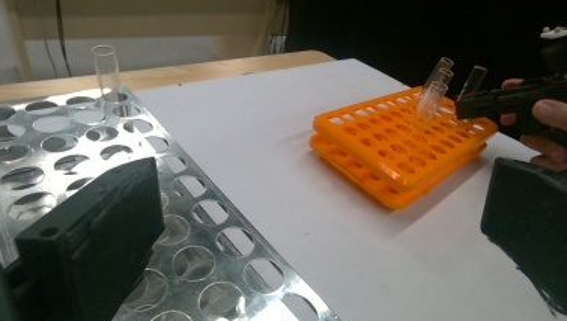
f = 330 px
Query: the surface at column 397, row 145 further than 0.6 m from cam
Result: Nope
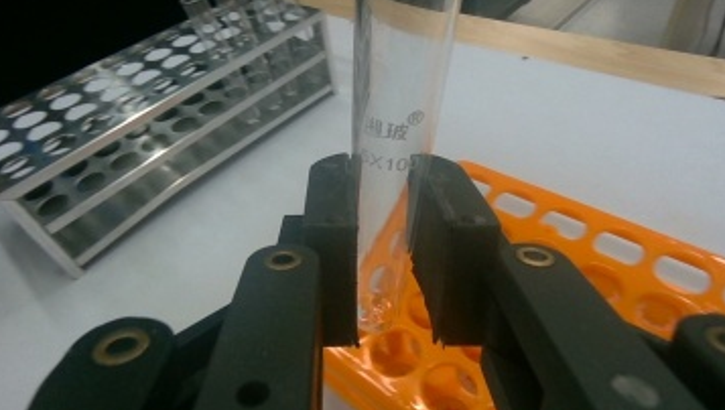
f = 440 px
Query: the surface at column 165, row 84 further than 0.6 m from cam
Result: Nope
